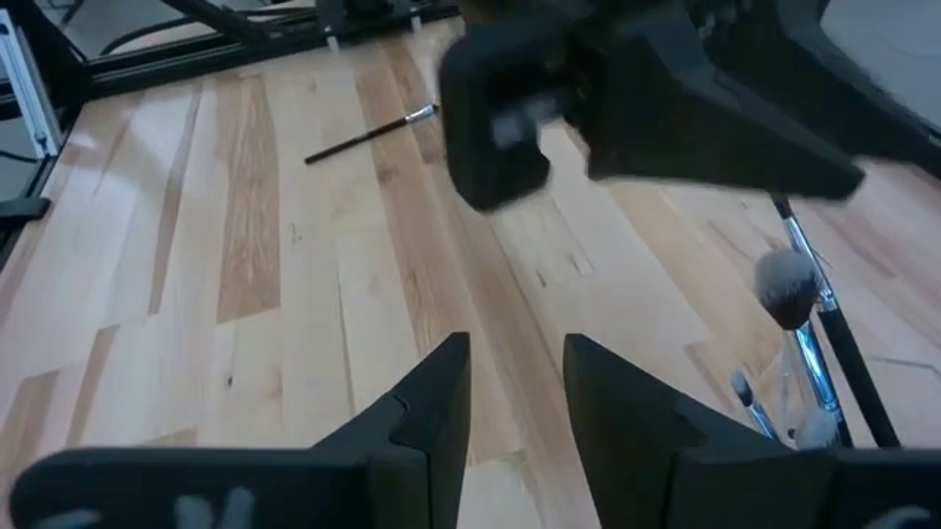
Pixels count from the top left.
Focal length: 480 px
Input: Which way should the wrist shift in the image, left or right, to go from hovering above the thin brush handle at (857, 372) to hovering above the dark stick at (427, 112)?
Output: Left
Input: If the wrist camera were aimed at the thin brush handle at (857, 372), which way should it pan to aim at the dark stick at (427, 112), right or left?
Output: Left
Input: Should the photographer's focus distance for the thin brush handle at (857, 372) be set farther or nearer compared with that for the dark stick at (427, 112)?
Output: Nearer
